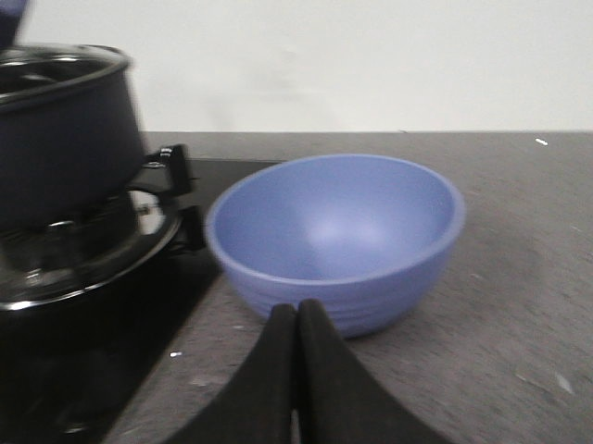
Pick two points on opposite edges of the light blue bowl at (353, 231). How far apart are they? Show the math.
Real span ~ 14.3 cm
Edge pixels: (211, 208), (444, 265)
Span in the image = sqrt((444 - 211)**2 + (265 - 208)**2) = 240 px
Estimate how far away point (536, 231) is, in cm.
34.5
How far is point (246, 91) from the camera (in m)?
0.58
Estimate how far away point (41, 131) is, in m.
0.28
